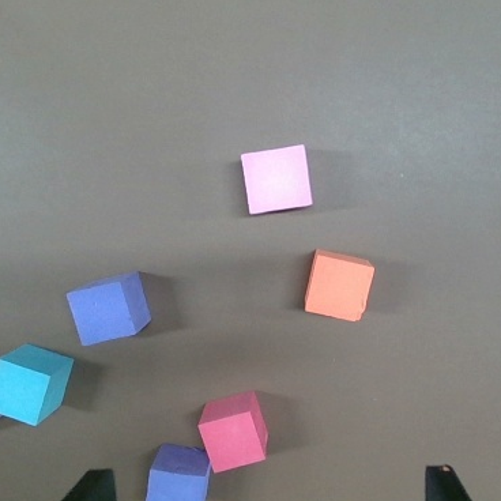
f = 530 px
1. When the wrist drifts right in the image from above the purple block @ (108, 308), is it going away from or toward the orange block @ (341, 279)?
Toward.
2. If you push the purple block @ (108, 308) sideways from its right side, as seen from the camera, does it move toward the gripper or away from the gripper?
Away from the gripper.
